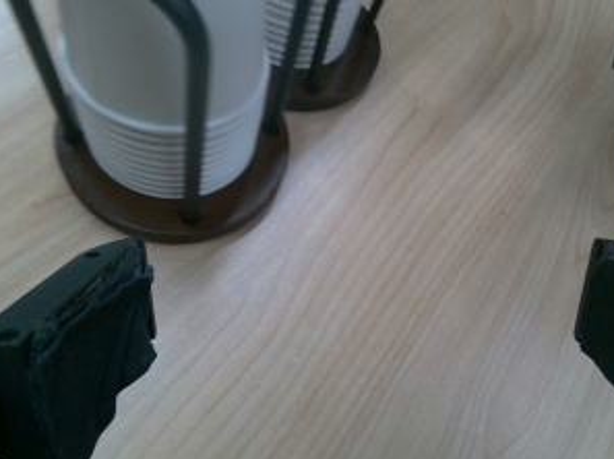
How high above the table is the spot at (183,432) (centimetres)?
0.0 centimeters
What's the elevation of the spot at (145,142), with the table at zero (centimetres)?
5.2 centimeters
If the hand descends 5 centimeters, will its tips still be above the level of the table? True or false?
true
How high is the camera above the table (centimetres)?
19.5 centimeters
